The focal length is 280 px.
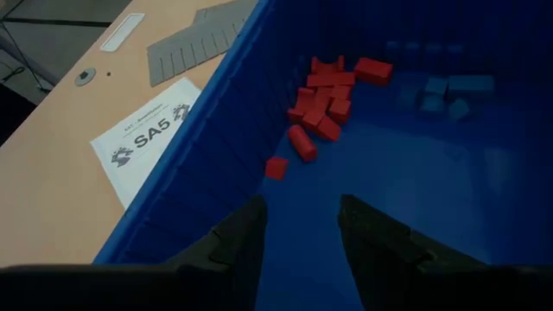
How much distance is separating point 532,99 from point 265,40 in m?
0.409

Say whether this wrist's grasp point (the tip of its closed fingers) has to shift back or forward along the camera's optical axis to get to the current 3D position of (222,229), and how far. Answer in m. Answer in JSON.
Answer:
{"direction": "back", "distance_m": 0.035}

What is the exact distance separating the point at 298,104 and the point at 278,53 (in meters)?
0.114

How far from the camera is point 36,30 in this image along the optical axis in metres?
3.082

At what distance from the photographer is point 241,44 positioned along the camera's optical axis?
362mm

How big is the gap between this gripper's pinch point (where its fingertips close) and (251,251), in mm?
38

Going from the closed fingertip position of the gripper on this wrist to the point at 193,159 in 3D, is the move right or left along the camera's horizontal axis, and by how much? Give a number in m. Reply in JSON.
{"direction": "left", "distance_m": 0.108}

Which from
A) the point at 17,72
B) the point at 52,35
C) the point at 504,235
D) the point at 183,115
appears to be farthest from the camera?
the point at 52,35

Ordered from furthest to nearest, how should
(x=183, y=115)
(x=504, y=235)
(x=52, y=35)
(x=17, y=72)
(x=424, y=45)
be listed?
(x=52, y=35) > (x=17, y=72) > (x=183, y=115) > (x=424, y=45) > (x=504, y=235)

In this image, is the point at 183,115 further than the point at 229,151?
Yes

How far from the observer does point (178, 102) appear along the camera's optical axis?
0.646 m

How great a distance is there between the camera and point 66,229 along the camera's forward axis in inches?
22.17

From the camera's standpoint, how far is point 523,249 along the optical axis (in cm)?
34.1

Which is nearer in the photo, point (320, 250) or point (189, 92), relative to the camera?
point (320, 250)

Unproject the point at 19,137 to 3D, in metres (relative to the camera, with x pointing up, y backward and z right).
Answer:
(0.057, -0.786, -0.736)

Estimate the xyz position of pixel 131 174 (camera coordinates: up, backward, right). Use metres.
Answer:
(-0.032, -0.553, -0.292)

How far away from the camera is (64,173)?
654mm

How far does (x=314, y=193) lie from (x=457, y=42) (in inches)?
12.39

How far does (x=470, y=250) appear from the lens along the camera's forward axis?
0.355 meters

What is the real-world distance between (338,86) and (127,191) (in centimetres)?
44.4

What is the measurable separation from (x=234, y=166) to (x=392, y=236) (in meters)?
0.341

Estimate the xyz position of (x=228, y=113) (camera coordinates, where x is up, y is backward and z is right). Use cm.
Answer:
(5.7, -36.0, -6.4)

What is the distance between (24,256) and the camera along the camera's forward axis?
0.560m

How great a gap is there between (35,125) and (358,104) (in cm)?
88.8

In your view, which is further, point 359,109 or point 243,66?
point 359,109

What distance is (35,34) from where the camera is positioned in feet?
9.921

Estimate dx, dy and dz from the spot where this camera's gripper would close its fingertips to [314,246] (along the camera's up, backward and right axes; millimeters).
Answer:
(-112, -301, 44)
